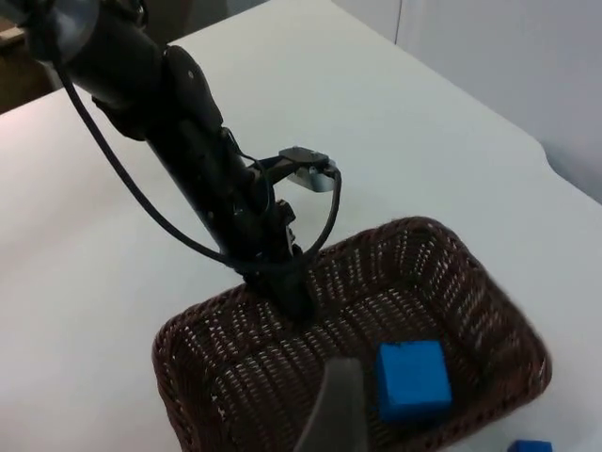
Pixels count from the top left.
Is pixel (320, 250) at a shallower depth than pixel (334, 421)? Reply YES or NO.

NO.

how far is it pixel (334, 421) to pixel (320, 250)
(in centimetres)

About 43.8cm.

Compute the depth of pixel (525, 269) in camera coordinates. (in centimetres)

About 62.1cm.

depth from camera for pixel (36, 276)
(in centimetres)

About 61.7cm.

